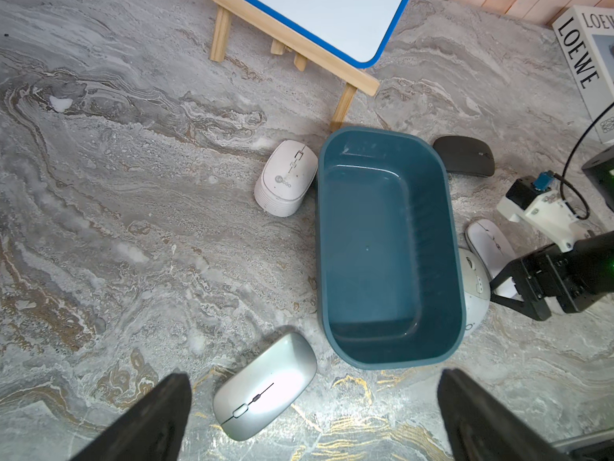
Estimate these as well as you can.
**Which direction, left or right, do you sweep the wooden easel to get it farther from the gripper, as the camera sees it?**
Left

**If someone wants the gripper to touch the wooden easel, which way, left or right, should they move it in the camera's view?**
Left

